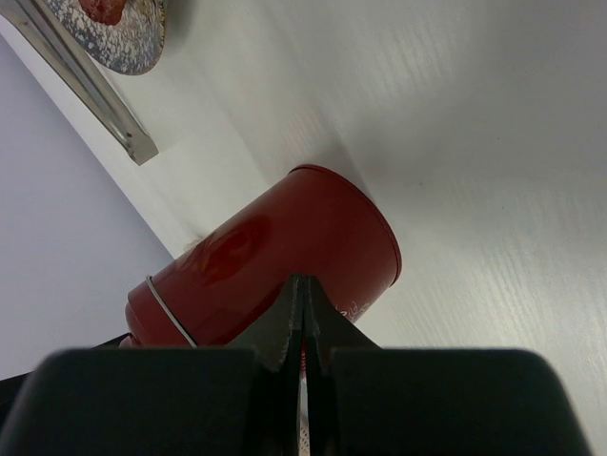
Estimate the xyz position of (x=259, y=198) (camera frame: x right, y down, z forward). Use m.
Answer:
(-0.022, -0.015, 0.192)

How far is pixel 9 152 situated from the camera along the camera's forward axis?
2.269 feet

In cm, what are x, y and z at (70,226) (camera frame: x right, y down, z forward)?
(-46.6, -0.3, 74.7)

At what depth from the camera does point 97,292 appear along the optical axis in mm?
776

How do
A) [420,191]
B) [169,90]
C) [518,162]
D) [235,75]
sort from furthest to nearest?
[169,90] → [235,75] → [420,191] → [518,162]

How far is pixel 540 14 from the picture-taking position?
8.5 centimetres

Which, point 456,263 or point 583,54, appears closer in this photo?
point 583,54

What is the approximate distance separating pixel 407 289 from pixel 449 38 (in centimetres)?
13.1

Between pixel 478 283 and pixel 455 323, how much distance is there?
40 mm

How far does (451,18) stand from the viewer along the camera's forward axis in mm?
100

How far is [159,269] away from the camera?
839 mm

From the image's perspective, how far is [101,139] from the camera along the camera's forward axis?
1.912 ft

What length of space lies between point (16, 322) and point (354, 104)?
0.829 m

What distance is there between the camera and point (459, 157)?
4.94 inches

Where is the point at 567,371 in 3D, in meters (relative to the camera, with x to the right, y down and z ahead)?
(0.108, 0.059, 0.149)

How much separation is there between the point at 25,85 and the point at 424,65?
32.90 inches

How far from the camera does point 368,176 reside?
0.166 m

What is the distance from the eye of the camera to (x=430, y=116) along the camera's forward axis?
0.406 feet

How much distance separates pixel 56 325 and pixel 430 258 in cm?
81.4

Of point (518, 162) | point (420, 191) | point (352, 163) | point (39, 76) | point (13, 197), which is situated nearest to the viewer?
point (518, 162)

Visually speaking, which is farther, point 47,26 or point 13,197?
point 13,197

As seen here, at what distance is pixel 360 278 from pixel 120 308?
77.2cm
